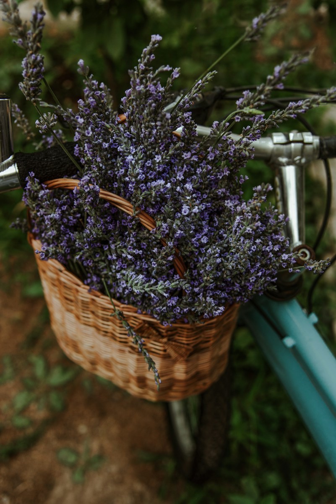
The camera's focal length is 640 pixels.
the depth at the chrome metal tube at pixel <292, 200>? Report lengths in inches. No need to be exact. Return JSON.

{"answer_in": 37}

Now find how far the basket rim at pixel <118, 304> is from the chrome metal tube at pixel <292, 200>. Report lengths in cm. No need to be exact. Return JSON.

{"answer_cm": 30}

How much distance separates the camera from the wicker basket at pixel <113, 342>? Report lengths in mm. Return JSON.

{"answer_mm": 923}

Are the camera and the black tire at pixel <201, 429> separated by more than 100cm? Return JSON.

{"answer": true}

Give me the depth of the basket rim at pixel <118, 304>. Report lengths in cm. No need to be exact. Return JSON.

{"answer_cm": 85}

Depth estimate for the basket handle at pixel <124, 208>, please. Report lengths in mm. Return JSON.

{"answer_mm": 798}

